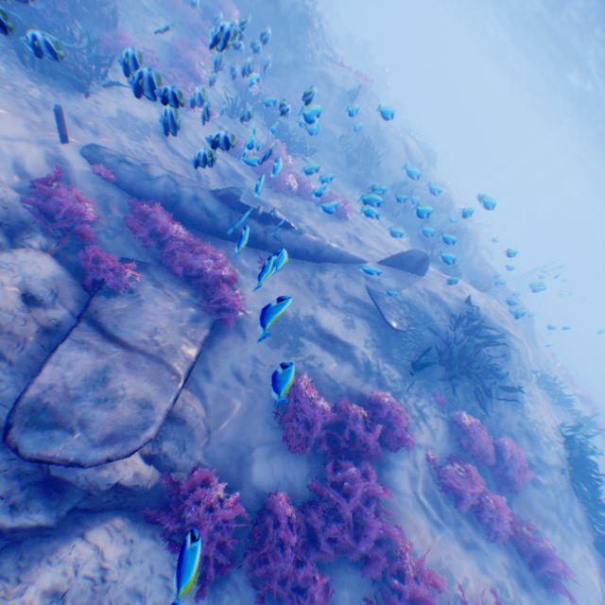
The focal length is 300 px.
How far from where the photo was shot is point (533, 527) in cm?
800

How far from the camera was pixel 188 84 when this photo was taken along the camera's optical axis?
10883 mm

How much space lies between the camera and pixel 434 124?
75.1 meters

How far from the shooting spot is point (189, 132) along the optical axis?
34.2 ft

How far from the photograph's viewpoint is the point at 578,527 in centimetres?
883

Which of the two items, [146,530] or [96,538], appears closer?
[96,538]

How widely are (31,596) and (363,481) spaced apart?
5.28m

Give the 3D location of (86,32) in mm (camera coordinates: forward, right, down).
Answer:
(9547, -6817, -8518)

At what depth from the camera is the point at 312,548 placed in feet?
17.9

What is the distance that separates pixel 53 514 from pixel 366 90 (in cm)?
2141

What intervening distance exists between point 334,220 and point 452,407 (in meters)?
7.59

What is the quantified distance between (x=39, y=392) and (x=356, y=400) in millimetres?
5950

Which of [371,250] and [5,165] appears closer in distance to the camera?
[5,165]

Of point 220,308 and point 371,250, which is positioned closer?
point 220,308

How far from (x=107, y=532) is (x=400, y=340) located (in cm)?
761

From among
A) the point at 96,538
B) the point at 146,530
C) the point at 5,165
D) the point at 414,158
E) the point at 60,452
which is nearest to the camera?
the point at 60,452

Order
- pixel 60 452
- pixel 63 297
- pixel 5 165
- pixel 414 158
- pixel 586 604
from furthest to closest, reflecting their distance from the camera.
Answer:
pixel 414 158 → pixel 586 604 → pixel 5 165 → pixel 63 297 → pixel 60 452

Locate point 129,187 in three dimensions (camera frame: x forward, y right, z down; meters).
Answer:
(7.47, -4.29, -2.84)

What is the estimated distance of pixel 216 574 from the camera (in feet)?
16.4

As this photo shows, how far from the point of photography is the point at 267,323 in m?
3.05

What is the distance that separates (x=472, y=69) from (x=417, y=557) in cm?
10799

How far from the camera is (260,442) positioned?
634 centimetres

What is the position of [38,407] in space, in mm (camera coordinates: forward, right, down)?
(3936, -3437, 1371)
